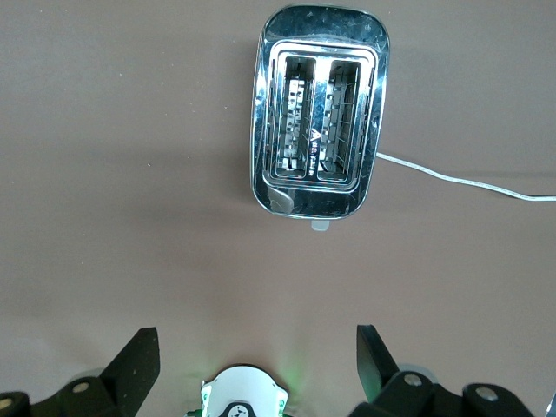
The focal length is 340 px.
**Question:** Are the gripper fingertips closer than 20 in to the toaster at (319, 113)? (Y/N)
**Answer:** Y

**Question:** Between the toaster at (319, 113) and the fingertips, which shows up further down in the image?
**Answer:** the fingertips

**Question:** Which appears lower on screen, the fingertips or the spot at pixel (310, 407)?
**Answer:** the spot at pixel (310, 407)

